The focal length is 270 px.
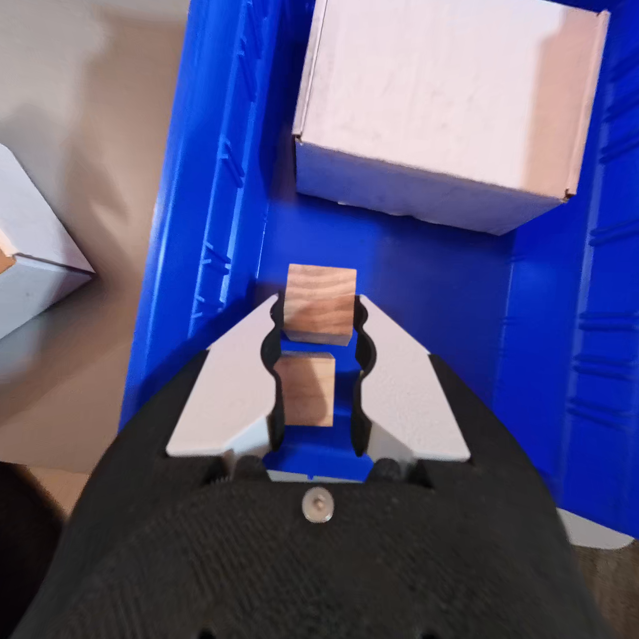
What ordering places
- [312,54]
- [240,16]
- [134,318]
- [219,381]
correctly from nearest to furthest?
[219,381] < [240,16] < [312,54] < [134,318]

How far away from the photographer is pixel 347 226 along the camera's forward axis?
0.19 meters

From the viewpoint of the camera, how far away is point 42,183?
18.7cm

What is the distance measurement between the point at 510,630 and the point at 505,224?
0.20 m

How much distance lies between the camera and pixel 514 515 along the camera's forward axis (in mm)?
52

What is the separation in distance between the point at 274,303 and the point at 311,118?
3.94 inches

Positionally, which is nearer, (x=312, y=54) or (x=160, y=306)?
(x=160, y=306)

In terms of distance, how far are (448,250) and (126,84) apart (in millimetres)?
259

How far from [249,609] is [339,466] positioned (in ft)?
0.36

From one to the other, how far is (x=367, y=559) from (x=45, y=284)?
21.4cm

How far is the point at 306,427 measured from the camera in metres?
0.16

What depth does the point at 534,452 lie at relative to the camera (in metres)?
0.16

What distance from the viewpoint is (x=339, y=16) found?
0.14 m

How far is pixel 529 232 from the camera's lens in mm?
187

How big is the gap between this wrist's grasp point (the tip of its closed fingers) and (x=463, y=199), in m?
0.10

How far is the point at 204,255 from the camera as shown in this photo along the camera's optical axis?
11.5cm

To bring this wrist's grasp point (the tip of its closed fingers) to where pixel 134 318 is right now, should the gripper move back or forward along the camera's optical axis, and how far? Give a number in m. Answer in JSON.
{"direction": "forward", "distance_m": 0.035}

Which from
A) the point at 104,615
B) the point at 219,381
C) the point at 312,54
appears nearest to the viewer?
the point at 104,615

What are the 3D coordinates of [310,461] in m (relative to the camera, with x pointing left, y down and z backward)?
(0.005, 0.075, -0.142)

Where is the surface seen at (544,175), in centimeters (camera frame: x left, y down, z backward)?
(-12.0, -7.7, -14.3)

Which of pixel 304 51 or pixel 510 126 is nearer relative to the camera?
pixel 510 126

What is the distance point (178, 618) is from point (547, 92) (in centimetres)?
24.1

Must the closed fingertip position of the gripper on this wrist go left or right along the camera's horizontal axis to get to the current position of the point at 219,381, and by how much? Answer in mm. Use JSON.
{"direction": "left", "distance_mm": 30}

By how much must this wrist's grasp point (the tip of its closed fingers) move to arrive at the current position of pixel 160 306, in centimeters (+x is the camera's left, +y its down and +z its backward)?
(5.5, 1.0, 6.0)

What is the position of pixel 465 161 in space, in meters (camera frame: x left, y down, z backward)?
(-0.077, -0.084, -0.142)

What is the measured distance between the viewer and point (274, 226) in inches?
7.52
